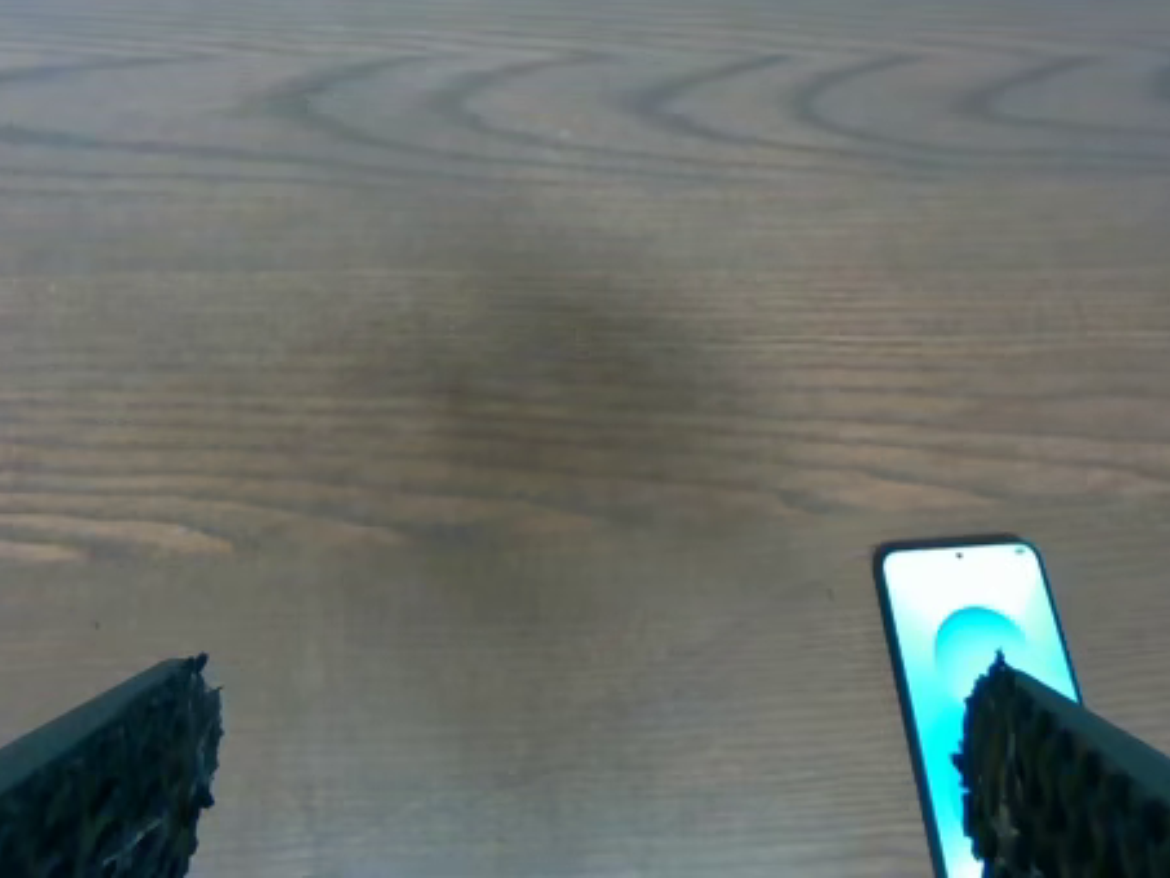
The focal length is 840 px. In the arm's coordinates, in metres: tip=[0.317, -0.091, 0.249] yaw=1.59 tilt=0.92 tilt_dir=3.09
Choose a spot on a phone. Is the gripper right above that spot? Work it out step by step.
Phone: at (967, 605)
Going straight down, the gripper lands at: (530, 792)
Offset right in the picture ≈ 0.184 m
Offset up in the picture ≈ 0.075 m
Picture right, in the arm's axes = (cos(yaw), sin(yaw)) = (cos(1.59), sin(1.59)) = (-0.019, 1.000)
Picture up, in the arm's axes = (-sin(yaw), cos(yaw)) = (-1.000, -0.019)
Move = offset right · picture right + offset up · picture up = 0.184 · (-0.019, 1.000) + 0.075 · (-1.000, -0.019) = (-0.078, 0.183) m
Target = tip + move = (0.317, -0.091) + (-0.078, 0.183) = (0.239, 0.092) m
Distance to move = √((-0.078)² + 0.183²) = 0.199 m
Lined up (within 0.02 m)? 0.199 ≥ 0.02, so no
